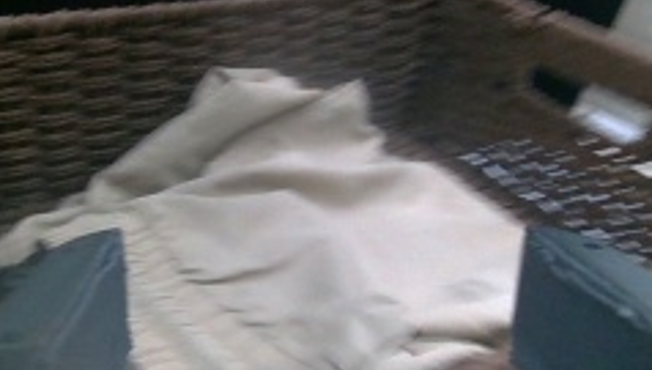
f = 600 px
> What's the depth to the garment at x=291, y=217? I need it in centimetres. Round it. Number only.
31
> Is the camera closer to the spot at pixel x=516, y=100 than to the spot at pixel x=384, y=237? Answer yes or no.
no
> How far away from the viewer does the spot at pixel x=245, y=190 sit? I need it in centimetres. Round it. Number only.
33
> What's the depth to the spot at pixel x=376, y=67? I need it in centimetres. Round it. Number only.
43
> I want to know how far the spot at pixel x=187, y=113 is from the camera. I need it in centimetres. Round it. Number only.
34
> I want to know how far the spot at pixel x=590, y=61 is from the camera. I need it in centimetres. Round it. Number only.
35
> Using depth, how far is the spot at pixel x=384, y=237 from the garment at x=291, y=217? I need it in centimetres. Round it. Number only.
6
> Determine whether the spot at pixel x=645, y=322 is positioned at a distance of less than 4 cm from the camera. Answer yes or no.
no
